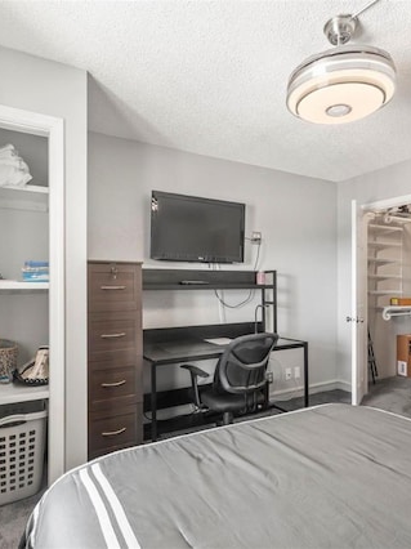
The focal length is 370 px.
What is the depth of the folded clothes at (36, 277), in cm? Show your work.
Endpoints: (22, 277), (49, 277)
Real span ~ 15.1 cm
Span in the image = 49 - 22 = 27 px
Distance from the camera = focal length * real span / span in the image = 370 * 15.1 / 27 = 206.9 cm
